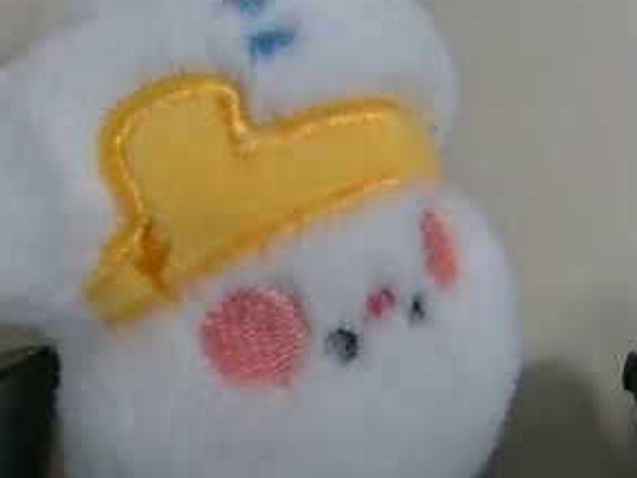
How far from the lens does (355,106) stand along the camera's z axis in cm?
9.4

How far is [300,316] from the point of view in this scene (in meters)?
0.083

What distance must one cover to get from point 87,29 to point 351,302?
4.2cm

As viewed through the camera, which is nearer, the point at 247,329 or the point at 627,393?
the point at 247,329

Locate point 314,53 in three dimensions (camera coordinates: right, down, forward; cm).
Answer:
(-0.1, -2.0, 9.5)

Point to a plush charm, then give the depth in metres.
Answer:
(243, 245), 0.084 metres

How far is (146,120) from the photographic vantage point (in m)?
0.088

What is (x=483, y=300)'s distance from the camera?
9.2 cm

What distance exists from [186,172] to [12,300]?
22mm

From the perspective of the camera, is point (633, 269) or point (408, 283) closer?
point (408, 283)

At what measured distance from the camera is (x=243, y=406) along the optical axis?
79mm

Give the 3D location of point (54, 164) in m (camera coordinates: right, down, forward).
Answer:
(-0.026, -0.007, 0.085)

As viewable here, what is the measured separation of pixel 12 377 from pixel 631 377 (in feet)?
0.233

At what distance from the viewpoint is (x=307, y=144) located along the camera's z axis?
0.295 feet

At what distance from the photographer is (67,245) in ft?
0.275

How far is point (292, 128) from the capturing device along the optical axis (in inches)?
3.55
